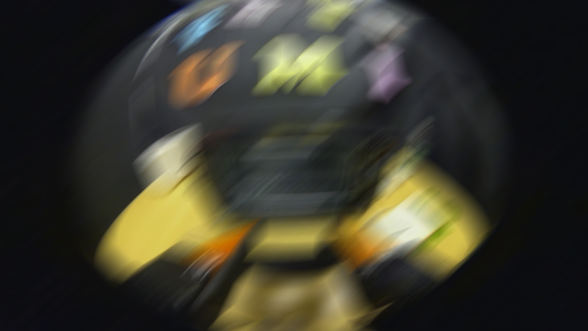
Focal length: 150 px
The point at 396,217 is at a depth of 0.193m.
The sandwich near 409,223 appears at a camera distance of 0.170m.
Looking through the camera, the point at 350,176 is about 0.259m away.
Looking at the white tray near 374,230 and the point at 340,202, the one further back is the point at 340,202.
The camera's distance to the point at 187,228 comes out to 0.257m.
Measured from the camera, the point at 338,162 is 0.321m away.
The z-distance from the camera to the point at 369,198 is 0.249m.
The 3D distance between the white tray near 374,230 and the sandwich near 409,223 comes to 0.065m.
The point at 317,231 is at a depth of 0.272m.
